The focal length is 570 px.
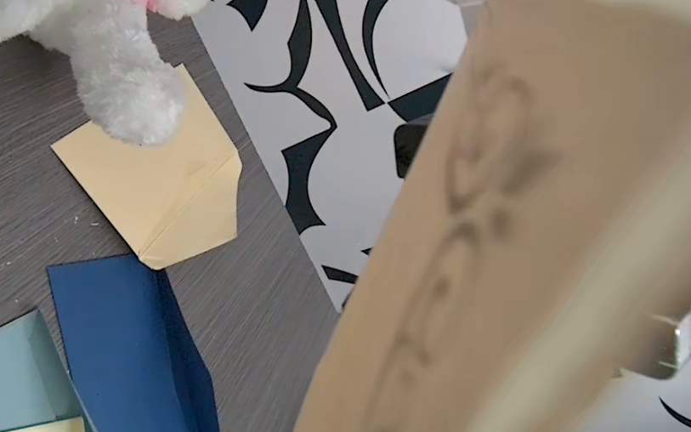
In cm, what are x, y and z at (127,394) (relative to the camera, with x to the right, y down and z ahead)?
(-17.1, 13.0, 42.5)

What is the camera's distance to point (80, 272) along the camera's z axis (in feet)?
1.370

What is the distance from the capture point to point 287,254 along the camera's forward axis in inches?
27.96

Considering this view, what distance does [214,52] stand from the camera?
74.5 cm

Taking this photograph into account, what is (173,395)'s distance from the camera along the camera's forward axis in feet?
1.530

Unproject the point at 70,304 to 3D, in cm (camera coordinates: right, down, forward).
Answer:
(-20.7, 6.2, 40.2)

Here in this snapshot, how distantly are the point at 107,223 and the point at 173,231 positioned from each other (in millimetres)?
74

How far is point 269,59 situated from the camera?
0.732 m

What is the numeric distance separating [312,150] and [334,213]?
89 millimetres

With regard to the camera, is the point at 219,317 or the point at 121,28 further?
the point at 219,317

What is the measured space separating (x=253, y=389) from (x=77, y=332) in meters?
0.219

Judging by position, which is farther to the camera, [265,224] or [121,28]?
[265,224]

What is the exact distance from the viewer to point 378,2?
0.672 metres

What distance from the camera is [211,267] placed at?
0.567 metres

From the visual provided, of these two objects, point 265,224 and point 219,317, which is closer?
point 219,317

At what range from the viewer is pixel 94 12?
0.402m

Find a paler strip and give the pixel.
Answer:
(527, 426)

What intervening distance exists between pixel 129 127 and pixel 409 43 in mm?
391
